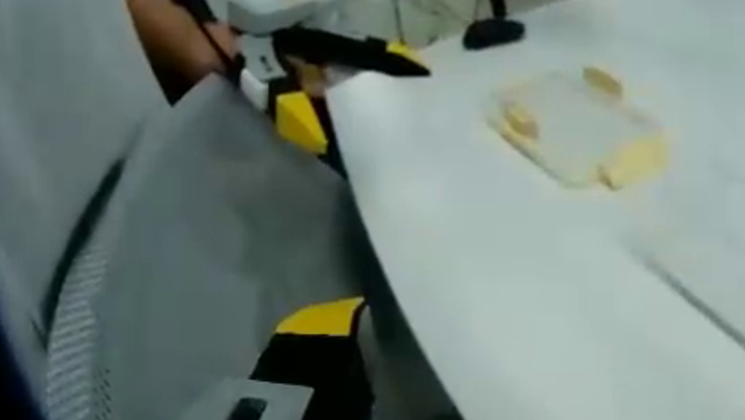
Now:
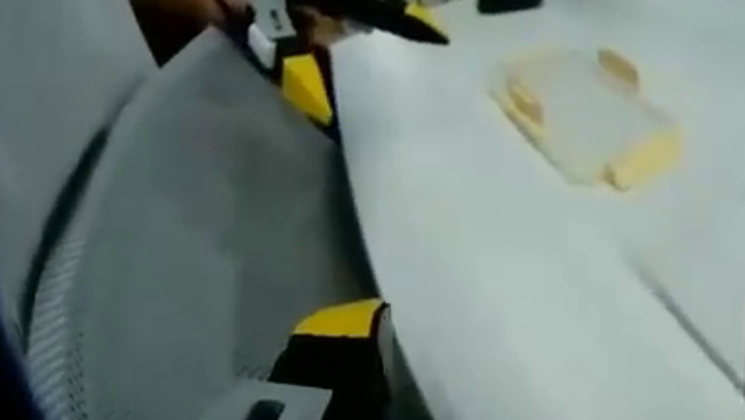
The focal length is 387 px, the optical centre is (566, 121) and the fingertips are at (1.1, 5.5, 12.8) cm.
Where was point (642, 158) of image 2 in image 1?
[632, 159]
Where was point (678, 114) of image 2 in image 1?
[663, 118]
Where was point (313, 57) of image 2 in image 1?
[305, 95]
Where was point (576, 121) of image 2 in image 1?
[568, 133]
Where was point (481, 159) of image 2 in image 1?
[481, 177]
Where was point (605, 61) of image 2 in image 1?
[590, 77]
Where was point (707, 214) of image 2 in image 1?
[701, 202]
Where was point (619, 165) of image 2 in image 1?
[611, 167]
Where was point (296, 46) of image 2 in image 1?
[288, 85]
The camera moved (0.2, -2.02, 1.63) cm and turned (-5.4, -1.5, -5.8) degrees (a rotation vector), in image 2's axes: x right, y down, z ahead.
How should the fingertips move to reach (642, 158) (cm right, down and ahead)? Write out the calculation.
In image 1: (632, 159)
Lens distortion: small
With the camera's turn undone = (632, 159) rotated by (5.4, 1.5, 5.8) degrees = (640, 130)
Shift in y = 130 - 158 = -28 px
Pixels from centre = 130 - 121 = 9 px
Depth = (focal length * move down - pixels from centre * move ahead) / shift = (387 * (-2.02) - 9 * 1.63) / (-28) = (-781.74 - 14.67) / (-28) = -796.41 / (-28) = 28.4 cm
Right of the camera = (x - centre x) * depth / focal length = (642 - 566) * 28.4 / 387 = 5.6 cm
Down from the camera = (y - centre y) * depth / focal length = (158 - 121) * 28.4 / 387 = 2.7 cm
From the fingertips = (right, down, depth) - fingertips = (5.6, 2.7, 28.4) - (1.1, 5.5, 12.8) = (4.5, -2.8, 15.6) cm
Between the fingers? no
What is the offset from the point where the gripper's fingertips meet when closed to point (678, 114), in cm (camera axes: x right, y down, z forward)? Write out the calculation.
In image 1: (663, 118)
Lens distortion: small
With the camera's turn undone = (663, 118) rotated by (5.4, 1.5, 5.8) degrees = (676, 92)
Shift in y = 92 - 114 = -22 px
Pixels from centre = 92 - 121 = -29 px
Depth = (focal length * move down - pixels from centre * move ahead) / shift = (387 * (-2.02) - (-29) * 1.63) / (-22) = (-781.74 - (-47.27)) / (-22) = -734.47 / (-22) = 33.4 cm
Right of the camera ~ 9.9 cm
Down from the camera ~ -0.6 cm
From the fingertips = (right, down, depth) - fingertips = (9.9, -0.6, 33.4) - (1.1, 5.5, 12.8) = (8.8, -6.1, 20.6) cm
Between the fingers? no
